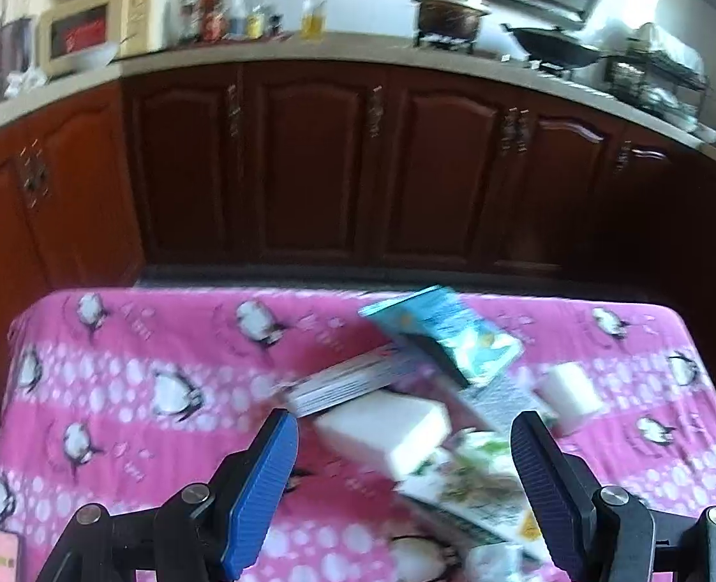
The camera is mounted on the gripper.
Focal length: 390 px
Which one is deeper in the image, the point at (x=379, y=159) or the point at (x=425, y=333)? Of the point at (x=425, y=333) and the point at (x=379, y=159), the camera is farther from the point at (x=379, y=159).
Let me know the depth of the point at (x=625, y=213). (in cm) The point at (x=625, y=213) sits 121.7 centimetres from the camera.
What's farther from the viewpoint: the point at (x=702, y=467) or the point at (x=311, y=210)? In this photo, of the point at (x=702, y=467) and the point at (x=311, y=210), the more distant one is the point at (x=311, y=210).
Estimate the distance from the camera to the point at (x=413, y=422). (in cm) The point at (x=413, y=422) lies at roughly 25.9 centimetres from the camera.
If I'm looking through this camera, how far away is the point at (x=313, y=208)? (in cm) The z-distance from the camera to the point at (x=313, y=208) is 120.2 centimetres.
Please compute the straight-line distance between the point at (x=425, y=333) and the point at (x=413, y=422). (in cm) Straight-line distance, the point at (x=425, y=333) to the point at (x=413, y=422): 7.1 centimetres.
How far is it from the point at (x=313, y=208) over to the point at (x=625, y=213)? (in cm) A straight line from the point at (x=313, y=208) to the point at (x=625, y=213) would be 113.5 centimetres long.
